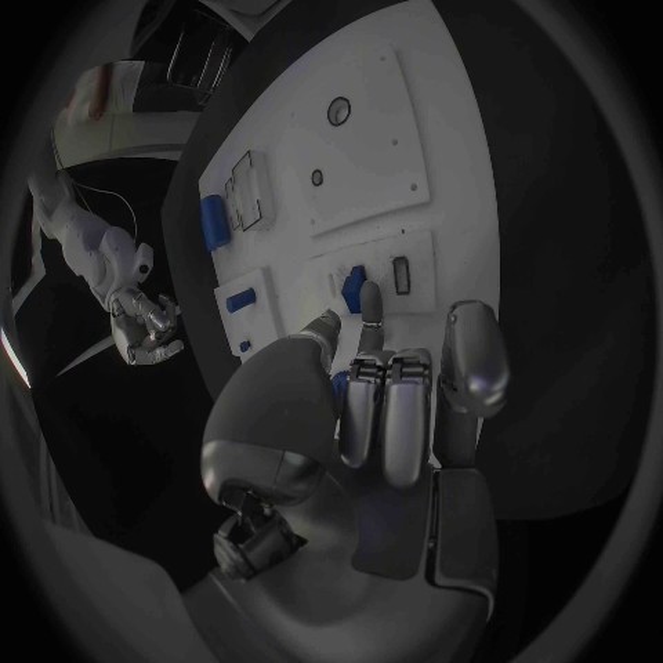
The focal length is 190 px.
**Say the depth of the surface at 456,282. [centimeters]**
roughly 12.3 cm

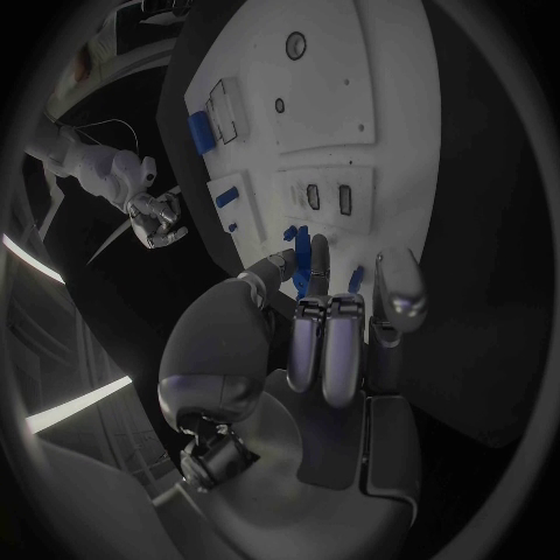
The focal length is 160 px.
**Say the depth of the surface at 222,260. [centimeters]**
roughly 56.2 cm

